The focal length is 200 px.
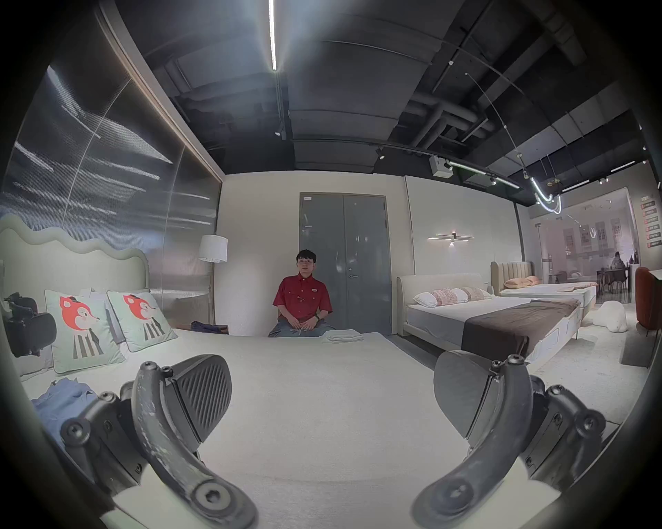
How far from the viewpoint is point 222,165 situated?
117.52 inches

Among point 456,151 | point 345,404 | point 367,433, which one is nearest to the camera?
point 367,433

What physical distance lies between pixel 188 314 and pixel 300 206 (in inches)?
89.02

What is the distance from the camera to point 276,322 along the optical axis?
107.44 inches

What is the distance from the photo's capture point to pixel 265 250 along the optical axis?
286.6 cm

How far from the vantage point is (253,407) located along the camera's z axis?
463mm

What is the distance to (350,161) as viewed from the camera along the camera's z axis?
288.2 centimetres

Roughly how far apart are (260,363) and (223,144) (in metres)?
4.031

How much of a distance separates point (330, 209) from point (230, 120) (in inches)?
98.47

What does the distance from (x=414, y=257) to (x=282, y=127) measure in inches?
107.73

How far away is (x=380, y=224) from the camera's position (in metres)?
3.112

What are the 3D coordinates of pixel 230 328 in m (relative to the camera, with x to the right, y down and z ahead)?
(-1.511, 0.963, 2.627)

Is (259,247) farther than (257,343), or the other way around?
(259,247)

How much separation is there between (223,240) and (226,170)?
1.748 metres

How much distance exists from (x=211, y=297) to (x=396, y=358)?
108.69 inches

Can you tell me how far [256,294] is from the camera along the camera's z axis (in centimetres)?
275.3

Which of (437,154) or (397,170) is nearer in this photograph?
(437,154)

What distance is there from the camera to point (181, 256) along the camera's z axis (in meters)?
1.908

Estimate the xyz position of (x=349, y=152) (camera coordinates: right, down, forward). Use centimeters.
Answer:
(28.7, -169.5, 262.8)

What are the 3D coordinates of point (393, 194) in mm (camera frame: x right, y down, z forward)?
(1097, -1242, 3188)

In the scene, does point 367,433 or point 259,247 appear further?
point 259,247

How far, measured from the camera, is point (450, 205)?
3255 millimetres

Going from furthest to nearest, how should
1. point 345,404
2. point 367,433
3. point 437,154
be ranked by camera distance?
point 437,154 → point 345,404 → point 367,433
